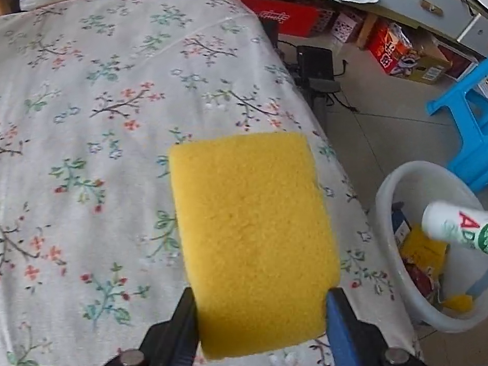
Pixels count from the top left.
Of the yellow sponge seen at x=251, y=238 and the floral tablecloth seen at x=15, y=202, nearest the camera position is the yellow sponge.
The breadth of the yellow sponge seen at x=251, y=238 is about 0.057 m.
